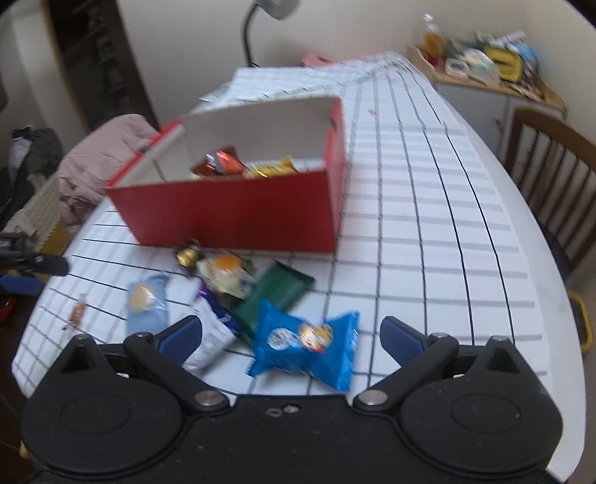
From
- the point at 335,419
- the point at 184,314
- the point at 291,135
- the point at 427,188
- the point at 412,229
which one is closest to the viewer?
the point at 335,419

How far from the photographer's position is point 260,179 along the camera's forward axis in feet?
0.745

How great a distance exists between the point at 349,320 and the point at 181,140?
404 mm

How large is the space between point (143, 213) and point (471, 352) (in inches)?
13.36

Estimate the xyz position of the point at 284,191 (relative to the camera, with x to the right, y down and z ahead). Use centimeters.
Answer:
(-0.7, -5.3, 23.7)

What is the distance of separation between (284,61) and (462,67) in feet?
2.344

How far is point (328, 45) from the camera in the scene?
89.0 cm

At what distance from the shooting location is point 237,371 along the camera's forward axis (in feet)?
0.735

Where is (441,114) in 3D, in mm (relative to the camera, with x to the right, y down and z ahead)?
(345, -322, 516)

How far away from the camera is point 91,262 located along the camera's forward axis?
1.180 feet

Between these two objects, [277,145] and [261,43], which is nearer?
[277,145]

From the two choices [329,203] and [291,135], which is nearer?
[329,203]

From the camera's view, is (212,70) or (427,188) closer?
(427,188)

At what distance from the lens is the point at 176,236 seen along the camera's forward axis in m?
0.327

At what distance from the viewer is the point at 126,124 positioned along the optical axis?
0.978m

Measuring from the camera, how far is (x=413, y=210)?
1.058ft

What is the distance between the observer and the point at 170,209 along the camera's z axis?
0.284 m

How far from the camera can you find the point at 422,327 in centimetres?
22.4

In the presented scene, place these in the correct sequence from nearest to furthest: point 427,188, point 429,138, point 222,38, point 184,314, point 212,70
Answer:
1. point 184,314
2. point 427,188
3. point 429,138
4. point 222,38
5. point 212,70

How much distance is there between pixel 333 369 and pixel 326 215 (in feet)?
0.447

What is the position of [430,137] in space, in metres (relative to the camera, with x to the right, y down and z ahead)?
(0.256, -0.216, 0.441)

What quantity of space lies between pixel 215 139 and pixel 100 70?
3.502m

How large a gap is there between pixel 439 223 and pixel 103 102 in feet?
12.508
